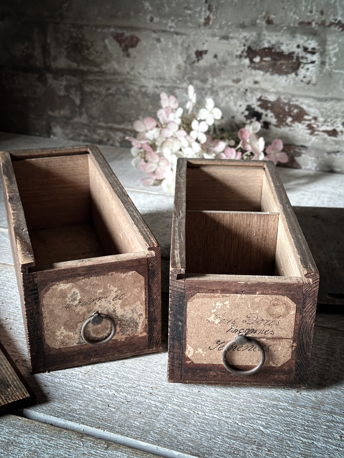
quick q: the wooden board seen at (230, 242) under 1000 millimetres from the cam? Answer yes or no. yes
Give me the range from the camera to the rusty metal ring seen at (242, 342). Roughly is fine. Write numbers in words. five hundred sixty-three millimetres
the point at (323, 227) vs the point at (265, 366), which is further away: the point at (323, 227)
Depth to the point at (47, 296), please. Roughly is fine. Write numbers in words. five hundred seventy-one millimetres
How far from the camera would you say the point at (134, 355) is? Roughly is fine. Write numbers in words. six hundred twenty-three millimetres
